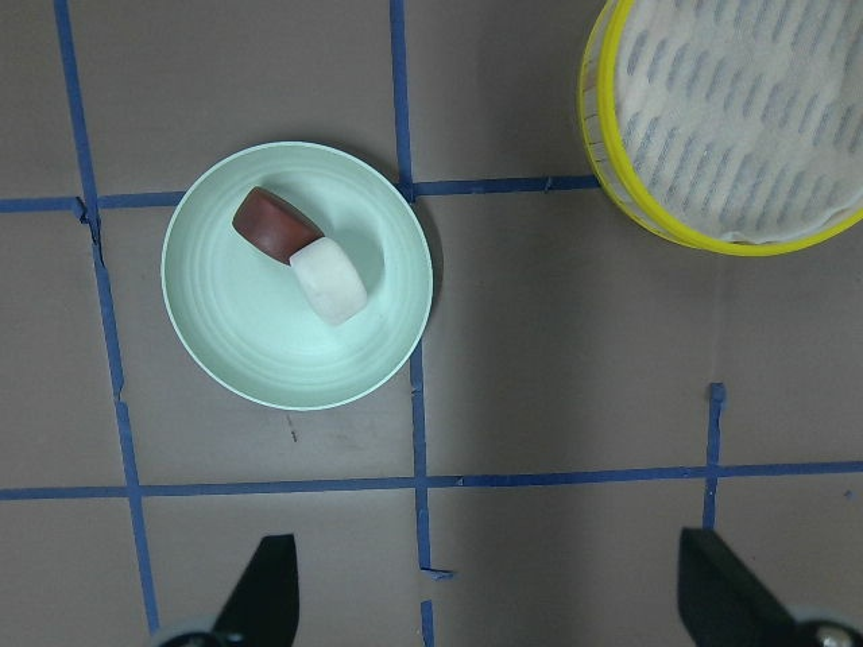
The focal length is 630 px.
| true width of the plate | 198 mm |
| depth at the plate | 485 mm |
